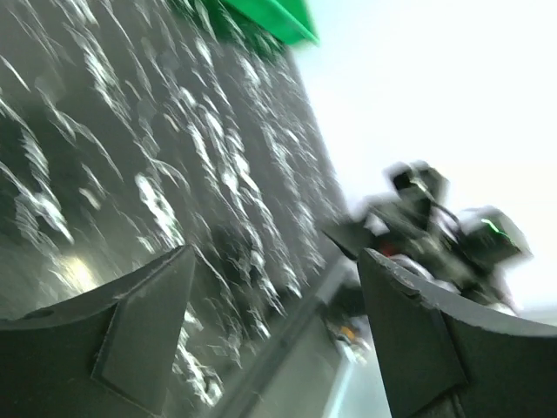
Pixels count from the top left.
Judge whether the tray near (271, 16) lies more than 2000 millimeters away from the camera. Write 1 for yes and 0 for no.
0
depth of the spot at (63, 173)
around 237 millimeters
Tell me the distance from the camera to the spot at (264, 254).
around 436 millimeters
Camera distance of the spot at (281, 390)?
around 382 millimeters
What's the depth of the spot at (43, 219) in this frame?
around 216 millimeters
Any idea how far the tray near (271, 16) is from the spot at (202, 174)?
around 419 millimeters
